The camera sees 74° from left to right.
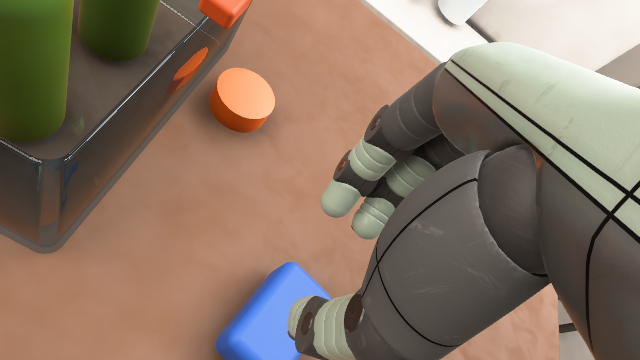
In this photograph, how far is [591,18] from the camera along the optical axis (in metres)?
2.48

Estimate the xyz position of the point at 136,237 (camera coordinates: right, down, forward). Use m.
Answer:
(-0.133, 0.042, 0.306)

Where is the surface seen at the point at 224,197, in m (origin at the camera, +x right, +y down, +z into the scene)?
(-0.081, 0.015, 0.356)

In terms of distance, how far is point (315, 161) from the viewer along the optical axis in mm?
425

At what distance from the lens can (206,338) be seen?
30.1cm

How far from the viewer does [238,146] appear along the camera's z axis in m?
0.39

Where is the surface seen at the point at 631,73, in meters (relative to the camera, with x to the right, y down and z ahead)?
(2.406, -0.822, 3.257)

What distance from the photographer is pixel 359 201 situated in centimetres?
43.2

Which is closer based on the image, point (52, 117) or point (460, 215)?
point (460, 215)

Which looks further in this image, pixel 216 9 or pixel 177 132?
pixel 177 132

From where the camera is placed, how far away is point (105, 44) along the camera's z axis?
1.100ft

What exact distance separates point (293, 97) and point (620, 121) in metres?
0.39

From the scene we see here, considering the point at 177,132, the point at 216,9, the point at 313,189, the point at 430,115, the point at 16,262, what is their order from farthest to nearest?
1. the point at 313,189
2. the point at 177,132
3. the point at 16,262
4. the point at 216,9
5. the point at 430,115

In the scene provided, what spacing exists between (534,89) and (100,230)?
0.954 ft

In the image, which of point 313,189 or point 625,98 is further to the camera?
point 313,189

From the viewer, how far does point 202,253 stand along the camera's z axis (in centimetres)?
32.6

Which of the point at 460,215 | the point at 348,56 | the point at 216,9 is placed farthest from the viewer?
the point at 348,56

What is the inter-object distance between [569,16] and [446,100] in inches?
115.92

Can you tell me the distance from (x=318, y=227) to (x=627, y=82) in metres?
3.88

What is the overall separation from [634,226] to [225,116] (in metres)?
0.35

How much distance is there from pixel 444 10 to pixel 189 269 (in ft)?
8.16

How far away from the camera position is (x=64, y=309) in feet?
0.87

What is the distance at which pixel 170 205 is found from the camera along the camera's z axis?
32.9 cm
